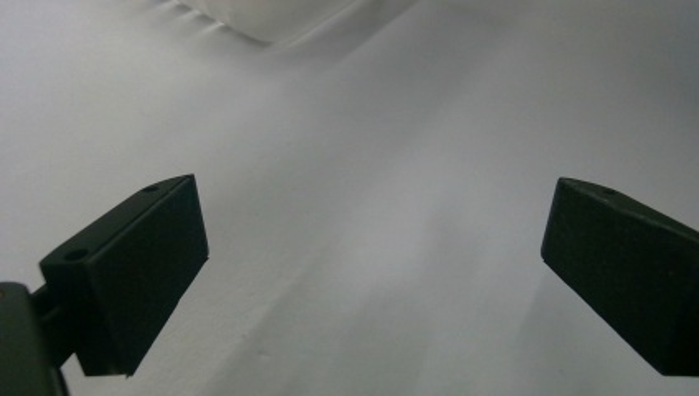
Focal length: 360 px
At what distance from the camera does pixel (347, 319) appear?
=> 12.6cm.
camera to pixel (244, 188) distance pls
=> That's 16.1cm.
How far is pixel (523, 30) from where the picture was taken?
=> Approximately 23.3cm.
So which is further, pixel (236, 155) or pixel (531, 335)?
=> Pixel (236, 155) is deeper.
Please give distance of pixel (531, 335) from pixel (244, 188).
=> 12.7cm
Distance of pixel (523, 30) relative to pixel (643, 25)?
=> Estimated: 8.2cm.
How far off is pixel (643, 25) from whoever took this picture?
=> It's about 23.7cm away.
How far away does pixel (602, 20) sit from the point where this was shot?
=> Depth: 24.0cm.
